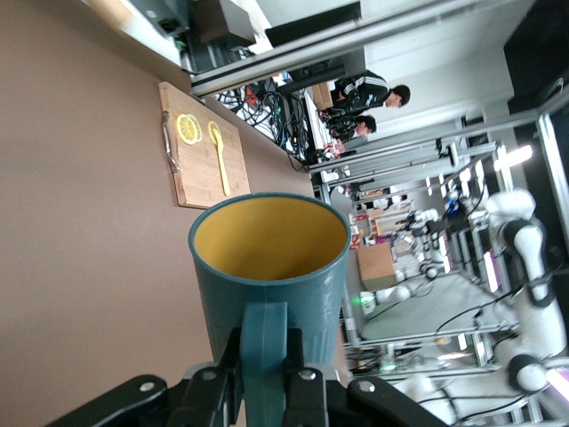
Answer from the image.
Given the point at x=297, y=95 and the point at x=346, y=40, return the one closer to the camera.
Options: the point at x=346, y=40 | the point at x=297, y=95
the point at x=346, y=40
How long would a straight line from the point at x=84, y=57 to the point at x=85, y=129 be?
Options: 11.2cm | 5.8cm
11.2cm
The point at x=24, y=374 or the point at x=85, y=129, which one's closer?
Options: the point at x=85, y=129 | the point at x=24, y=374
the point at x=24, y=374
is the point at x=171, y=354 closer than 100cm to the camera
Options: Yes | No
Yes
